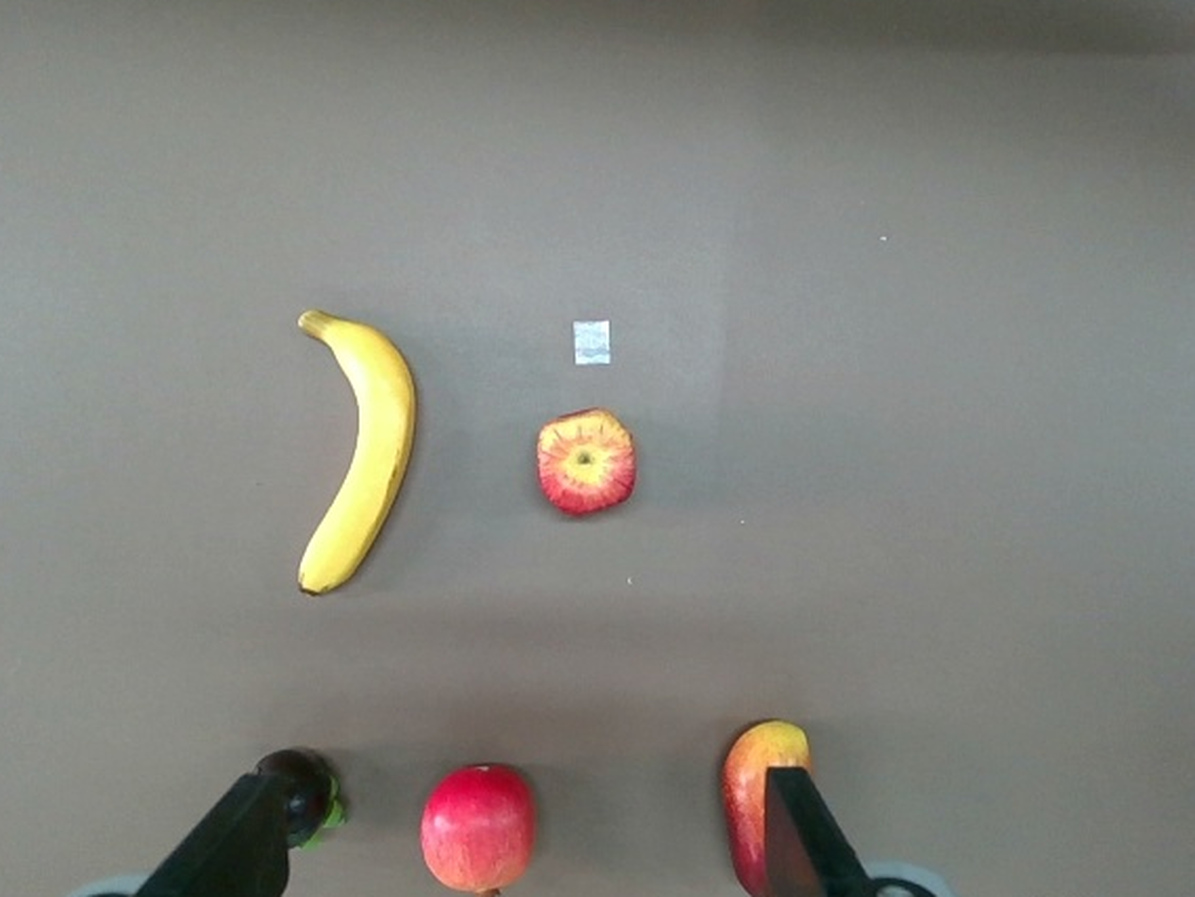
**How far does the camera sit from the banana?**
53.5 cm

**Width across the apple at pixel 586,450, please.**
6.1 cm

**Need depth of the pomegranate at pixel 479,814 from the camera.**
51.6 cm

